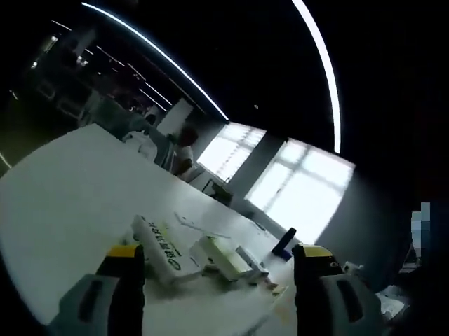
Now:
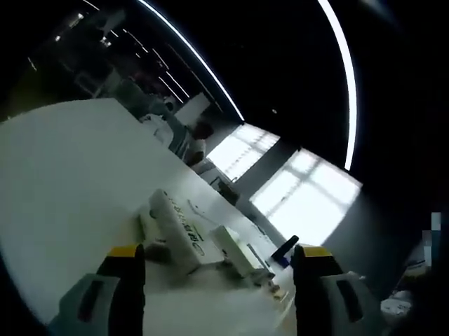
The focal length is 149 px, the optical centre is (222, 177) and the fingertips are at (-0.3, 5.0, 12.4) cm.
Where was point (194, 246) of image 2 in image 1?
[170, 262]
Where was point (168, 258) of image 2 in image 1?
[152, 273]
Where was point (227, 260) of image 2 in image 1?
[213, 266]
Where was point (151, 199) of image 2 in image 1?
[133, 225]
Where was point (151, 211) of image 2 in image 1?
[134, 235]
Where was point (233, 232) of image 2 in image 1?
[219, 239]
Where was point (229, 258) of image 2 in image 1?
[215, 265]
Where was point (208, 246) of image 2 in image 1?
[186, 260]
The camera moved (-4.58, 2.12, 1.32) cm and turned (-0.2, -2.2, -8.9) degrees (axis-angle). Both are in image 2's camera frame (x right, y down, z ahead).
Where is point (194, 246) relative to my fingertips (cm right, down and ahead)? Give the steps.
Same point in image 1: (170, 262)
Lens distortion: too large to triangulate
Depth by eye ≈ 15.4 cm
Right of the camera ≈ -3.1 cm
Down from the camera ≈ 7.8 cm
Offset = (right, down, depth) − fingertips = (-3.1, 7.8, 15.4) − (-0.3, 5.0, 12.4) = (-2.8, 2.8, 3.0) cm
Between the fingers? no
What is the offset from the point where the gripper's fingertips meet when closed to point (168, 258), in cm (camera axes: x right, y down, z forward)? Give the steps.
Same point in image 1: (152, 273)
Lens distortion: too large to triangulate
Depth by eye ≈ 16.8 cm
Right of the camera ≈ -7.3 cm
Down from the camera ≈ 10.9 cm
Offset = (right, down, depth) − fingertips = (-7.3, 10.9, 16.8) − (-0.3, 5.0, 12.4) = (-7.0, 5.9, 4.4) cm
Between the fingers? no
